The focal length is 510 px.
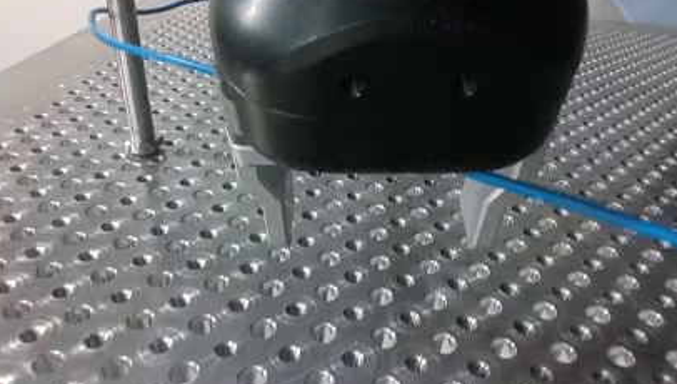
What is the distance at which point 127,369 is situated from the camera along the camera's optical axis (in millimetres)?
149

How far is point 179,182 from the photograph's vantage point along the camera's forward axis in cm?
24.2

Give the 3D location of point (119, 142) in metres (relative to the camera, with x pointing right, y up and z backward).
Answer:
(-0.117, 0.026, -0.272)

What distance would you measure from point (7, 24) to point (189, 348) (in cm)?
126.1

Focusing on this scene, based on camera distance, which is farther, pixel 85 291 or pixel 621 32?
pixel 621 32

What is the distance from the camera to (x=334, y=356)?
15.9cm

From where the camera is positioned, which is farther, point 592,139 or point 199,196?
point 592,139

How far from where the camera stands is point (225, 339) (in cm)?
16.1

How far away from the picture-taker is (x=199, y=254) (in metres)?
0.197

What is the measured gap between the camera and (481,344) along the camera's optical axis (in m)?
0.168

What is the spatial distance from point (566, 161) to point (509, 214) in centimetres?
8.0

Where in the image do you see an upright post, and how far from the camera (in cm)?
(134,77), 24.5 cm

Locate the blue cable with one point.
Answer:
(584, 206)

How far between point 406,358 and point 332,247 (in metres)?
0.060

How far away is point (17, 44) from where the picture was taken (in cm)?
114.5

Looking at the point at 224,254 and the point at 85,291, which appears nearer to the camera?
the point at 85,291

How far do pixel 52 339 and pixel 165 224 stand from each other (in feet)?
0.220

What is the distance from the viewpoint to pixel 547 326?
0.581ft

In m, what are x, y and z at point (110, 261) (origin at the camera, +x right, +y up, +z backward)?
(-0.085, -0.026, -0.190)
